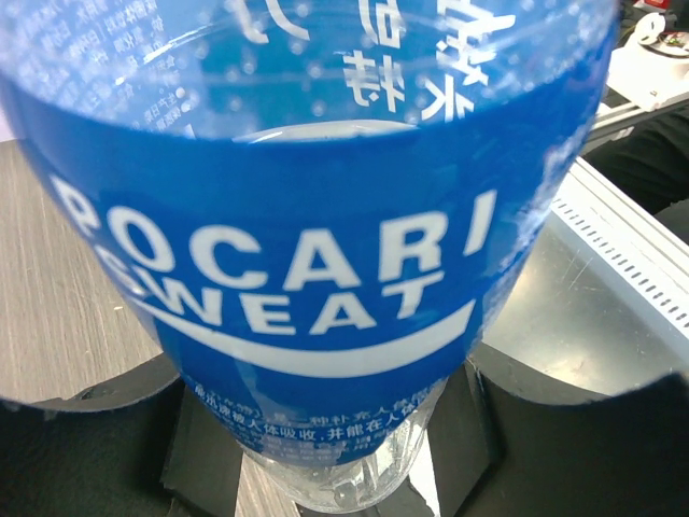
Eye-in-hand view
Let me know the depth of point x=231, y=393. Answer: ~6.7 cm.
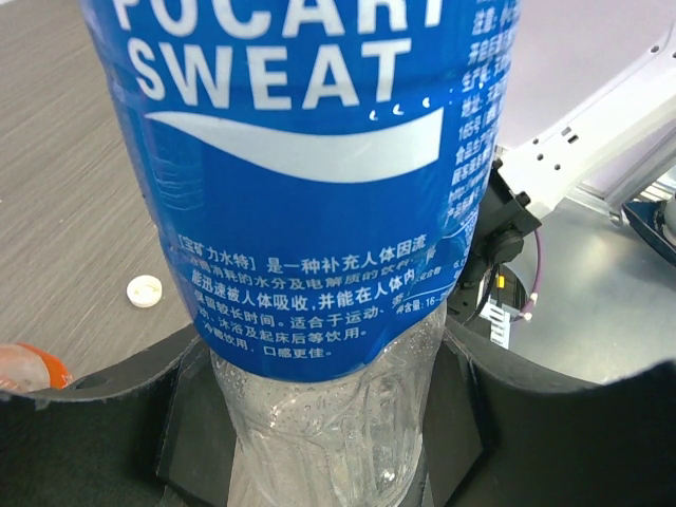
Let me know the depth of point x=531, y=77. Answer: ~62.6 cm.
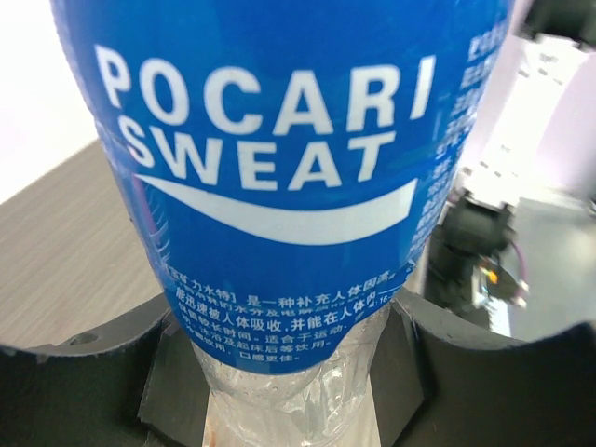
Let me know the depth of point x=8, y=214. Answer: ~60.9 cm.
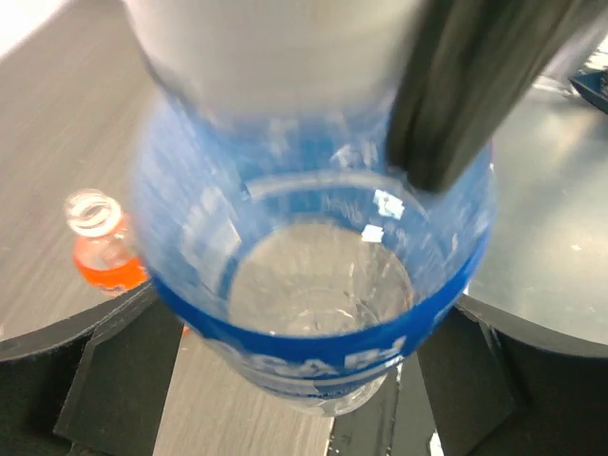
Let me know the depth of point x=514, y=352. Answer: ~7.4 cm.
